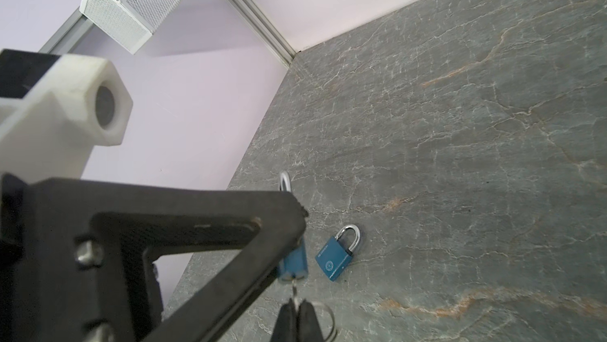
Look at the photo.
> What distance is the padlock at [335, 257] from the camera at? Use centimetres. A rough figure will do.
Estimated at 32 centimetres.
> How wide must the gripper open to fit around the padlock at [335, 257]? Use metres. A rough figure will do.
Close to 0.03 metres.
